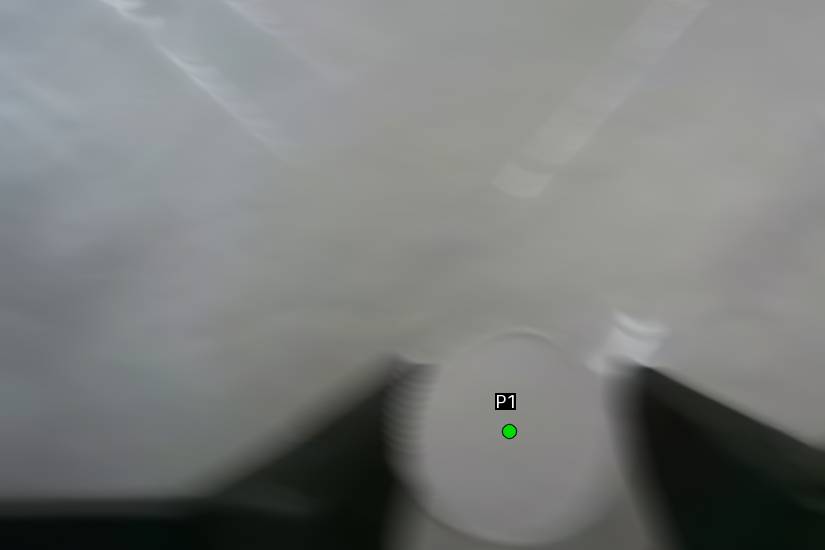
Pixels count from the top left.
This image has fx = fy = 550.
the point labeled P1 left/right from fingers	Left 0.2 inches.
